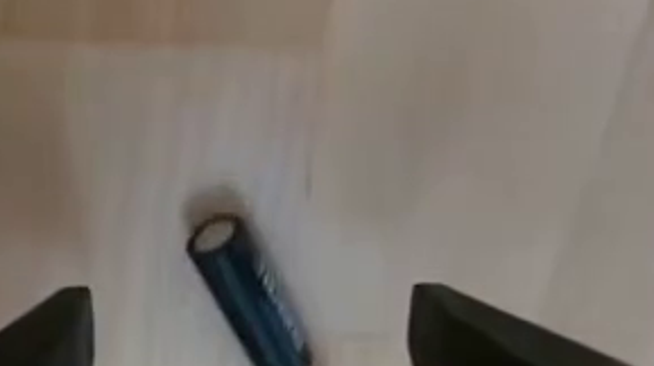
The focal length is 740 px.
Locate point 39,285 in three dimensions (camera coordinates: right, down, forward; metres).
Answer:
(-0.046, 0.017, 0.112)

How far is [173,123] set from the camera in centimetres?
10.5

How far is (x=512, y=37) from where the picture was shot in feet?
0.361

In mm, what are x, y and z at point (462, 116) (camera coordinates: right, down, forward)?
(19, -10, 114)

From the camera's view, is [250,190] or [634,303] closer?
[250,190]

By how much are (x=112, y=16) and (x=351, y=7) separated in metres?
0.033

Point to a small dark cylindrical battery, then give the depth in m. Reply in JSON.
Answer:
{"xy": [259, 321], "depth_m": 0.113}

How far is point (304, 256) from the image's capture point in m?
0.120

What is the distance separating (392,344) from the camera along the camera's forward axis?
0.434 ft

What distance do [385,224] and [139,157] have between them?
0.041 meters

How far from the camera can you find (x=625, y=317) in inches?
5.49

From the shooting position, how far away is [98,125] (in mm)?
102

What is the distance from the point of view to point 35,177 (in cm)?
10.4

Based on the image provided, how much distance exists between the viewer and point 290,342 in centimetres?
11.7

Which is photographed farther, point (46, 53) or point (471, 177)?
point (471, 177)

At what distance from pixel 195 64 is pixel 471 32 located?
0.039 m

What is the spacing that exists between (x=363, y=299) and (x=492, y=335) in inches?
1.51
